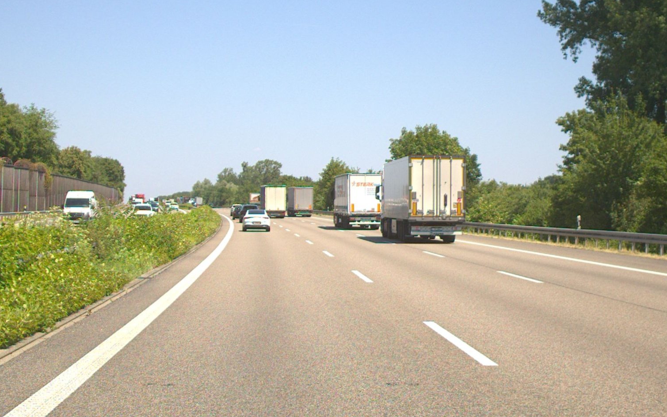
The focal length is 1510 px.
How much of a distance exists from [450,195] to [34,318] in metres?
50.3

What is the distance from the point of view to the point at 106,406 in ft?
39.1

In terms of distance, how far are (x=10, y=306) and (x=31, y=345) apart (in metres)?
0.74

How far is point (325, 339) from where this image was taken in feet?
59.8

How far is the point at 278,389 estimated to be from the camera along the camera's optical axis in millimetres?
13122

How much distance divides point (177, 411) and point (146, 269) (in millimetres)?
23109

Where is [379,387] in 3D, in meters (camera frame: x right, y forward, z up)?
(0.41, 13.38, -1.57)

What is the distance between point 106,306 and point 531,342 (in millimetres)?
8996

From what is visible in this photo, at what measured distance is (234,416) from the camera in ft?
37.4

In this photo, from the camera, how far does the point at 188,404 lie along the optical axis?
1214cm

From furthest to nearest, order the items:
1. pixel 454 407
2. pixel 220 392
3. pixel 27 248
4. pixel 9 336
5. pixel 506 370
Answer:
1. pixel 27 248
2. pixel 9 336
3. pixel 506 370
4. pixel 220 392
5. pixel 454 407

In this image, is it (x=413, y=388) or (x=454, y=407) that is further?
(x=413, y=388)

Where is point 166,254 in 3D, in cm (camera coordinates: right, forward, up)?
(-455, 4124, -126)

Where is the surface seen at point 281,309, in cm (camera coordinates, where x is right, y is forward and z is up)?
(-82, 2376, -158)

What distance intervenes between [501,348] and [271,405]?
18.7 ft

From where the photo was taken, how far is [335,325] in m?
20.5

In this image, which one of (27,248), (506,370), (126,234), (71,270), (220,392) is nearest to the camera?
(220,392)

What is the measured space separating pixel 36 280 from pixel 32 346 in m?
4.94

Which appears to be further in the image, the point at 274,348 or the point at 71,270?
the point at 71,270

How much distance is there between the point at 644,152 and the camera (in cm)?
7037

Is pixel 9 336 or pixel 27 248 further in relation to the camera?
pixel 27 248

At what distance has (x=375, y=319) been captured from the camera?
21.6 metres

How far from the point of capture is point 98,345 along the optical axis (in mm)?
17390
